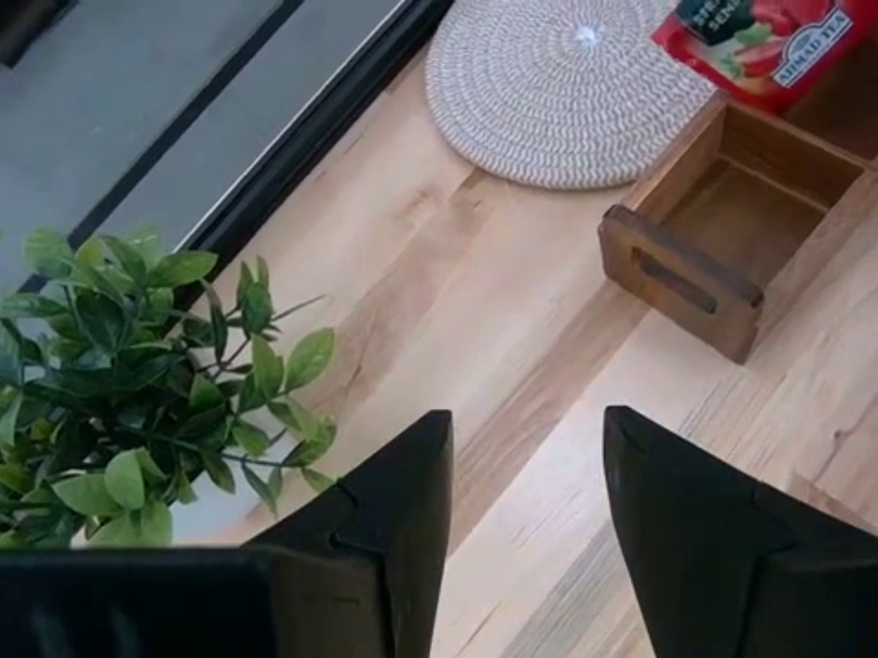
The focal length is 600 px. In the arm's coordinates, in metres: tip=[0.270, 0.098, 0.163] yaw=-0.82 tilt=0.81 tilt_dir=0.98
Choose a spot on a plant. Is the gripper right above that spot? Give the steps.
Plant: at (117, 417)
Where the gripper would land: (593, 538)
Offset right in the picture ≈ -0.165 m
Offset up in the picture ≈ 0.036 m
Picture right, in the arm's axes = (cos(yaw), sin(yaw)) = (cos(-0.82), sin(-0.82)) = (0.682, -0.731)
Picture up, in the arm's axes = (-sin(yaw), cos(yaw)) = (0.731, 0.682)
Move = offset right · picture right + offset up · picture up = -0.165 · (0.682, -0.731) + 0.036 · (0.731, 0.682) = (-0.086, 0.145) m
Goal = tip + move = (0.270, 0.098) + (-0.086, 0.145) = (0.184, 0.243) m
Distance to move = √((-0.086)² + 0.145²) = 0.169 m
Lined up (within 0.02 m)? 0.169 ≥ 0.02, so no
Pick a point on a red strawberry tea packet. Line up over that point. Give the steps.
Red strawberry tea packet: at (760, 44)
Where the gripper would land: (593, 538)
Offset right in the picture ≈ 0.089 m
Offset up in the picture ≈ 0.181 m
Picture right, in the arm's axes = (cos(yaw), sin(yaw)) = (cos(-0.82), sin(-0.82)) = (0.682, -0.731)
Picture up, in the arm's axes = (-sin(yaw), cos(yaw)) = (0.731, 0.682)
Move = offset right · picture right + offset up · picture up = 0.089 · (0.682, -0.731) + 0.181 · (0.731, 0.682) = (0.193, 0.058) m
Goal = tip + move = (0.270, 0.098) + (0.193, 0.058) = (0.463, 0.156) m
Distance to move = √(0.193² + 0.058²) = 0.202 m
Lined up before moving (within 0.02 m)? 0.202 ≥ 0.02, so no
